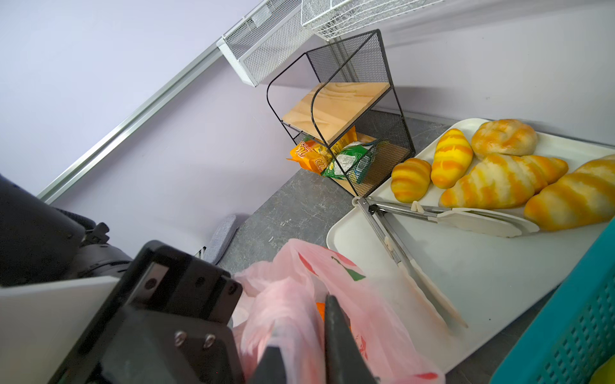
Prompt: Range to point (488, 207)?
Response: Point (488, 207) sits about 308 millimeters away.

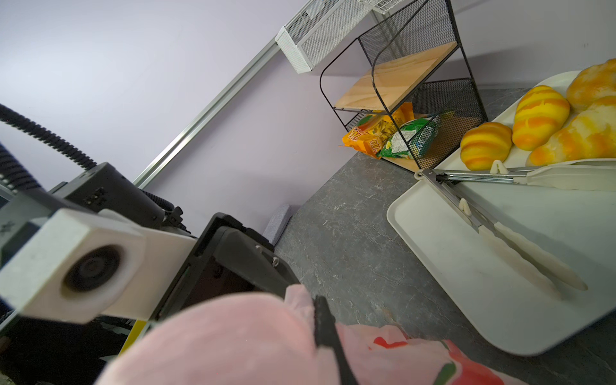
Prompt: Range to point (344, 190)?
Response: Point (344, 190) sits about 620 millimeters away.

